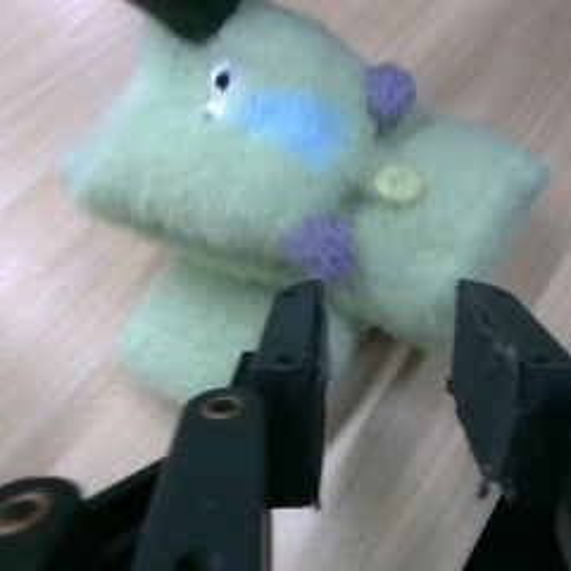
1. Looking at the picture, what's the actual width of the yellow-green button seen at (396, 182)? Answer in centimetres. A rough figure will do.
Approximately 1 centimetre.
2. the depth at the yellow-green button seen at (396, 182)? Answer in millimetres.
I'd say 125 millimetres.
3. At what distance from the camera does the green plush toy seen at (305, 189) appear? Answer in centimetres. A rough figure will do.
Looks like 12 centimetres.
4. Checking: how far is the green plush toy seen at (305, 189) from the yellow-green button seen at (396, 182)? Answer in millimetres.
~23 millimetres
